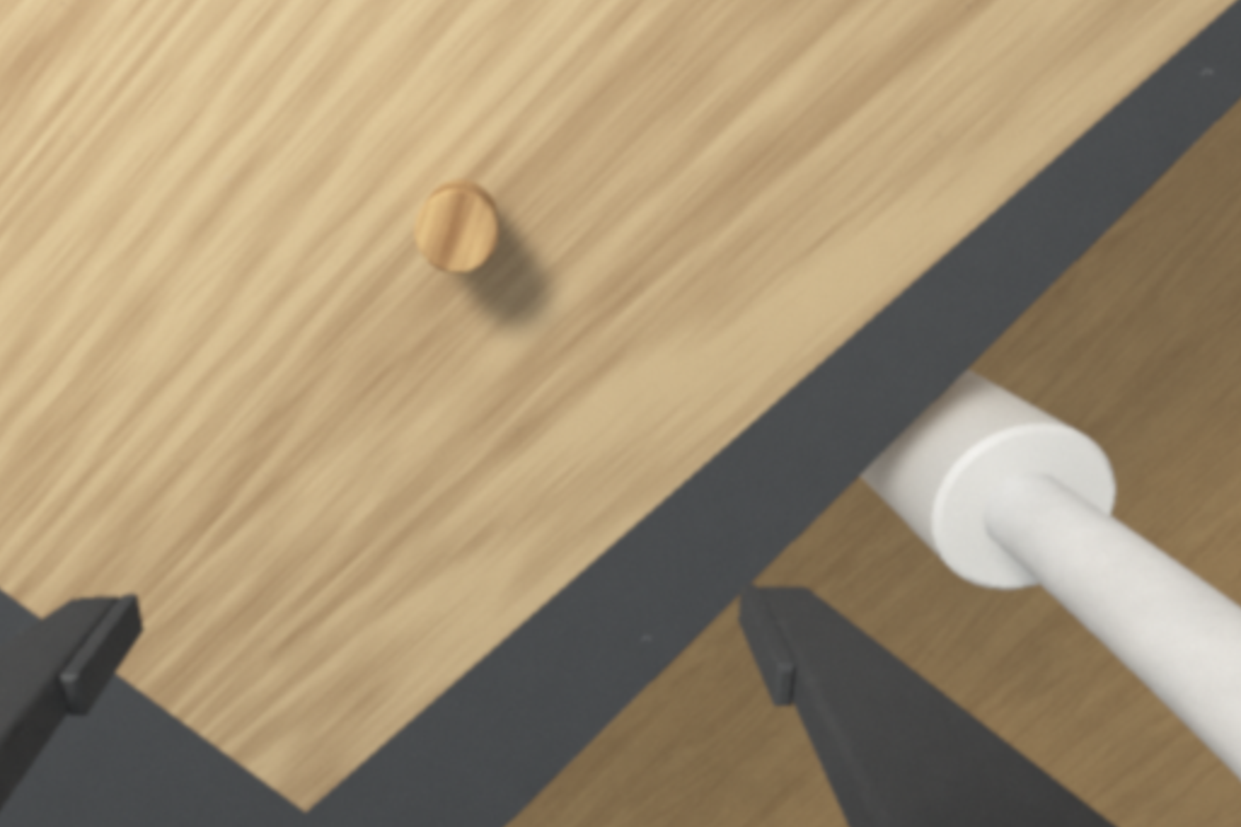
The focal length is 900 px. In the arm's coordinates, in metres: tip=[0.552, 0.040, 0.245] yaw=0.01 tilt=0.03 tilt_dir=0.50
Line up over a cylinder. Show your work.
Cylinder: at (458, 226)
Where the gripper would land: (474, 249)
Error right in the picture ≈ -0.006 m
Error up in the picture ≈ 0.009 m
Picture right, in the arm's axes = (cos(yaw), sin(yaw)) = (cos(0.01), sin(0.01)) = (1.000, 0.010)
Picture up, in the arm's axes = (-sin(yaw), cos(yaw)) = (-0.010, 1.000)
Move = error right × picture right + error up × picture up = -0.006 × (1.000, 0.010) + 0.009 × (-0.010, 1.000) = (-0.006, 0.009) m
New position = tip + move = (0.552, 0.040) + (-0.006, 0.009) = (0.546, 0.049) m
Length of the move = √((-0.006)² + 0.009²) = 0.011 m
Lined up to begin with (within 0.02 m)? 0.011 < 0.02, so yes
